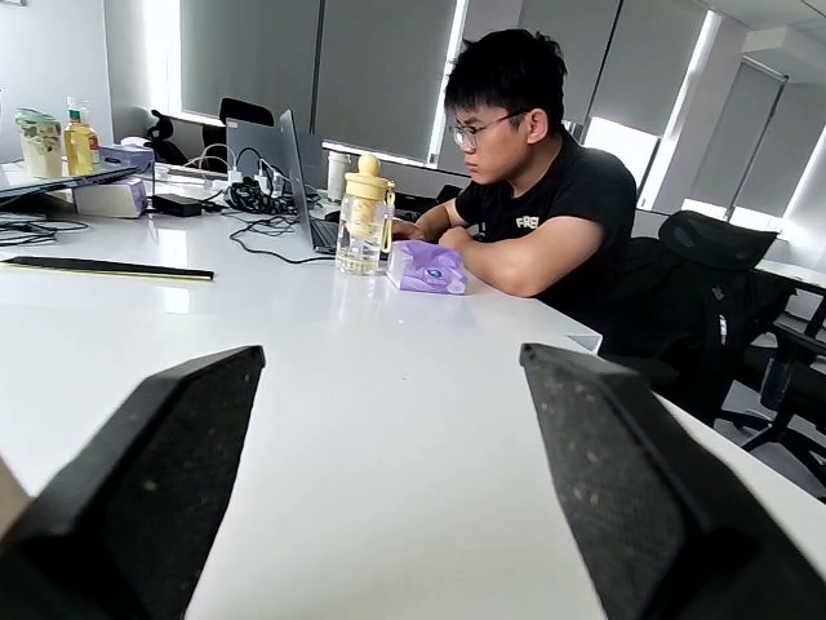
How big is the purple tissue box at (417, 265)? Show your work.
True size: about 12.7 cm
Opposite edges: (389, 263), (464, 270)
Size in the image = sqrt((464 - 389)^2 + (270 - 263)^2) = 75 px
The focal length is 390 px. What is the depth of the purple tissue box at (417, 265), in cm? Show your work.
Distance from the camera = focal length * true size / size in the image = 390 * 12.7 / 75 = 66.0 cm
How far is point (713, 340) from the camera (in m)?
1.01
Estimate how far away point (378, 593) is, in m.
0.18
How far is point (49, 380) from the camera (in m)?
0.27
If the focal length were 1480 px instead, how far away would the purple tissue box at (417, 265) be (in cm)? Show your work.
Distance from the camera = focal length * true size / size in the image = 1480 * 12.7 / 75 = 250.6 cm
